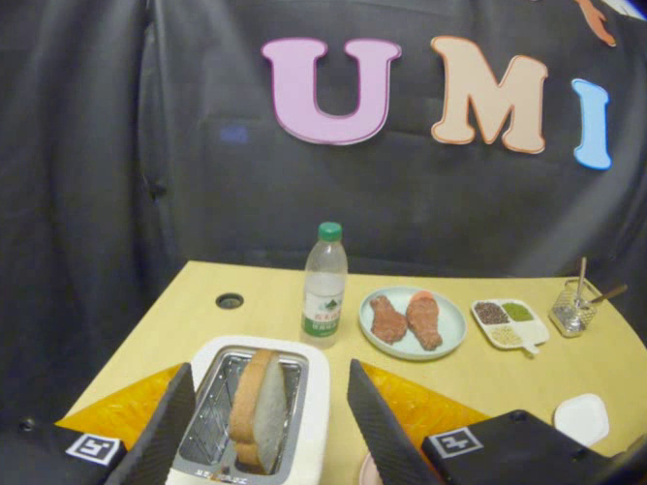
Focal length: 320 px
The 3D distance between the surface at [382, 419] and the surface at [396, 462] comes to two centimetres.
The surface at [75, 148] is at a depth of fifty-three centimetres.
The distance separating the surface at [75, 148] and the surface at [433, 305] is roughly eighty-eight centimetres.
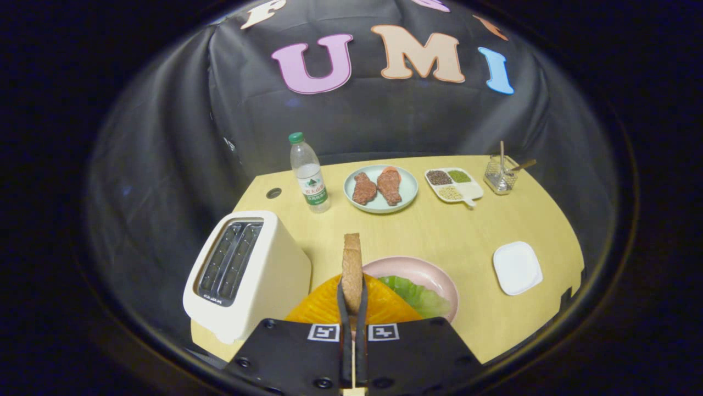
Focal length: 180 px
The 3D distance between the surface at [435, 222] and the surface at [389, 112] comes to fifty-two centimetres.
The surface at [267, 294] is at a depth of eighteen centimetres.
The distance separating the surface at [267, 294] and the surface at [300, 240] is roughly twenty-five centimetres.
